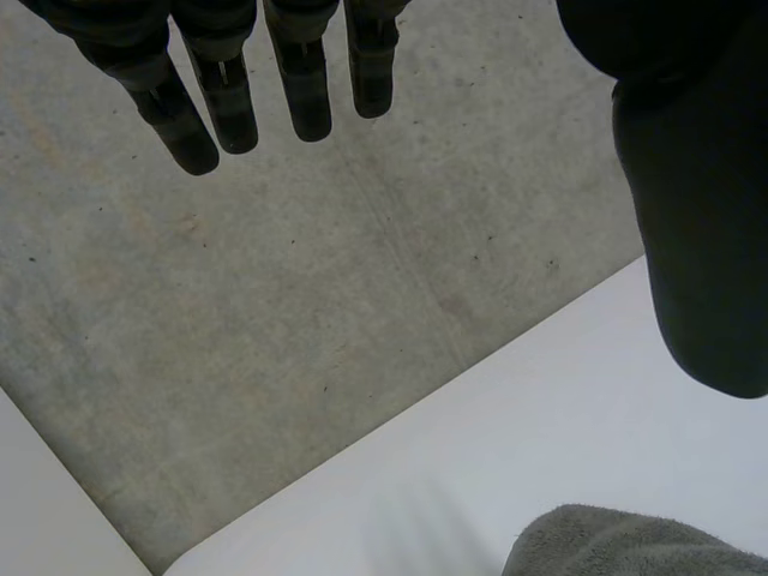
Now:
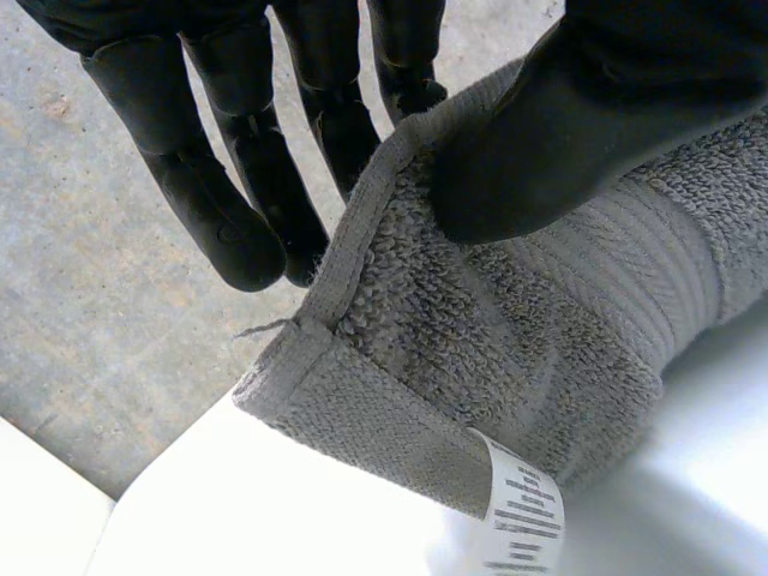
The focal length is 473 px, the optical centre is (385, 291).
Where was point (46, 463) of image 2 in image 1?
[106, 534]
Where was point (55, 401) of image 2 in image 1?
[126, 476]
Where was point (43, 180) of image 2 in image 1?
[162, 284]
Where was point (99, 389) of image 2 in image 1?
[164, 471]
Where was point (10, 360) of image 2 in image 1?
[97, 433]
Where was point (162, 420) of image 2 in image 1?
[211, 509]
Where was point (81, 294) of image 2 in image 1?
[169, 385]
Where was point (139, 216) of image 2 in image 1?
[234, 325]
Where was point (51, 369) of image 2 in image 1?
[128, 446]
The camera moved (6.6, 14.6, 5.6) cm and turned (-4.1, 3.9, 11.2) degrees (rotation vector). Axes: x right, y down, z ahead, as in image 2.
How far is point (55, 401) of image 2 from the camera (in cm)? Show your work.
Match in image 1: (126, 476)
Lens distortion: small
Without the rotation = (126, 476) rotated by (4.1, -3.9, -11.2) degrees = (130, 494)
Parallax in y = 494 - 401 = 93 px
Pixels from centre = 494 - 291 = 203 px
Depth = (focal length * move down - pixels from centre * move ahead) / parallax = (473 * 14.6 - 203 * 5.6) / 93 = (6905.8 - 1136.8) / 93 = 5769 / 93 = 62.0 cm
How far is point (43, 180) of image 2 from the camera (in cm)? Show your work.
Match in image 1: (162, 284)
Lens distortion: small
Without the rotation = (162, 284) rotated by (4.1, -3.9, -11.2) degrees = (121, 298)
Parallax in y = 298 - 180 = 118 px
Pixels from centre = 298 - 291 = 7 px
Depth = (focal length * move down - pixels from centre * move ahead) / parallax = (473 * 14.6 - 7 * 5.6) / 118 = (6905.8 - 39.2) / 118 = 6866.6 / 118 = 58.2 cm
